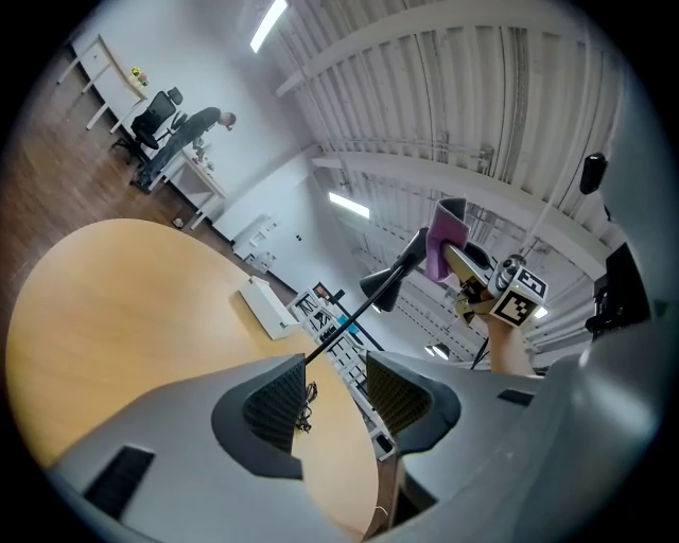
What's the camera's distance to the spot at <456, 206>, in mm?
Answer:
210 millimetres
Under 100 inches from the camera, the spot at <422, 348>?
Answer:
nope
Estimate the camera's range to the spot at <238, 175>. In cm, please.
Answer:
260.6 centimetres
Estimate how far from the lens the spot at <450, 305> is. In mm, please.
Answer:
3281 millimetres
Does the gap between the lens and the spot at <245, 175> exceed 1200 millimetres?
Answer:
yep
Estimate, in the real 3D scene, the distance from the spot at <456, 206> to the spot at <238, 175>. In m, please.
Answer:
3.696 metres
